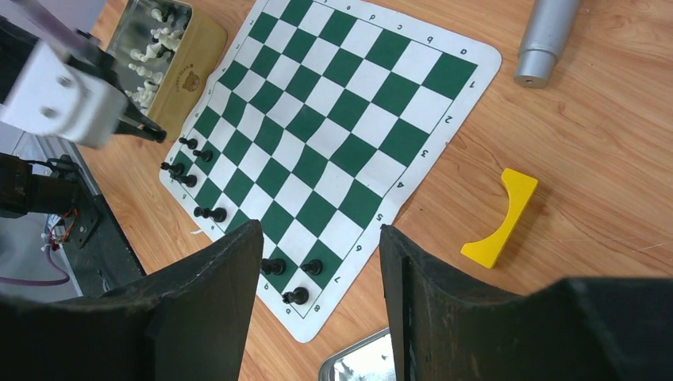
Prompt: What's the depth of the surface at x=232, y=63 in this frame? Report lengths in cm. Roughly is fine. Leave out the unit.
Response: 46

Prompt: closer to camera: the surface at x=255, y=162 or the surface at x=379, y=365?
Response: surface at x=379, y=365

Prompt: Range to the surface at x=443, y=309? Report lengths in cm. Roughly is fine. Leave out the unit.
Response: 6

Prompt: Please tell me the depth of the surface at x=609, y=216 as seen from the camera. Report lengths in cm. Roughly is fine. Leave out the unit.
Response: 24

Prompt: From the camera, how far is the surface at x=228, y=178? Report lengths in cm. Roughly is fine. Leave out the unit.
Response: 43

Prompt: What's the range from the camera to the surface at x=399, y=123? Report lengths in cm. Roughly is fine. Leave out the unit.
Response: 33

Prompt: How much is the distance from the surface at x=255, y=162 to the surface at x=228, y=178? Report lengths in cm. Roughly is fine. Leave out the unit.
Response: 5

Prompt: The surface at x=443, y=309 from the surface at x=609, y=216, distance? Report lengths in cm. Roughly is fine. Leave out the unit.
Response: 26

